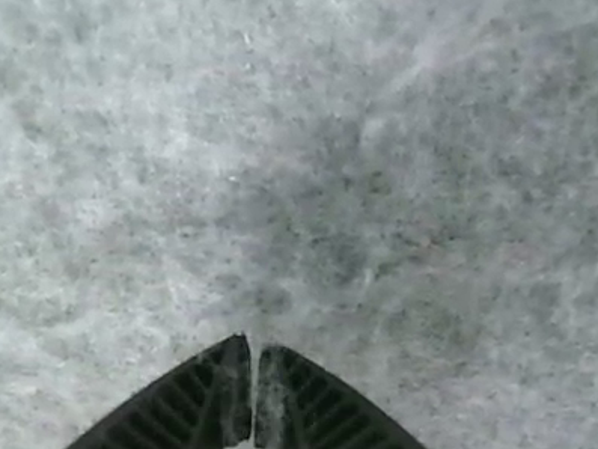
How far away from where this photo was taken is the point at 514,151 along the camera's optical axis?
0.120 m

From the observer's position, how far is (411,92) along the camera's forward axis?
0.389ft

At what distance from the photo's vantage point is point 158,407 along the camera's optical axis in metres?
0.102

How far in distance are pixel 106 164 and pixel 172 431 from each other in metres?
0.049

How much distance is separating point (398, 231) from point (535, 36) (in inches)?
1.56

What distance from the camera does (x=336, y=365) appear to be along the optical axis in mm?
129

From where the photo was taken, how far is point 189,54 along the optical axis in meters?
0.118

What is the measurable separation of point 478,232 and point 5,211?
3.35 inches

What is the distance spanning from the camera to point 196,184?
0.122 meters

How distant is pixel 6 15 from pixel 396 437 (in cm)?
9.3

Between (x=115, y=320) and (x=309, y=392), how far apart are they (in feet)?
0.133

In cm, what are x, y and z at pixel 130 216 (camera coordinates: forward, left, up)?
(12.3, 3.1, 0.1)

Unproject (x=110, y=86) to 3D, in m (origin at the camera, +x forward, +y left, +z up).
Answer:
(0.118, 0.033, 0.024)

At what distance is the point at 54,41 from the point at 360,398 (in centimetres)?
7.9

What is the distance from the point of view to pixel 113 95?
119 millimetres

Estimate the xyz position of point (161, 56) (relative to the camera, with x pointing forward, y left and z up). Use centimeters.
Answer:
(11.8, 2.4, 2.9)

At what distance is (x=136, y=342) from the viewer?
127 millimetres

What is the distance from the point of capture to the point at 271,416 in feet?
0.365
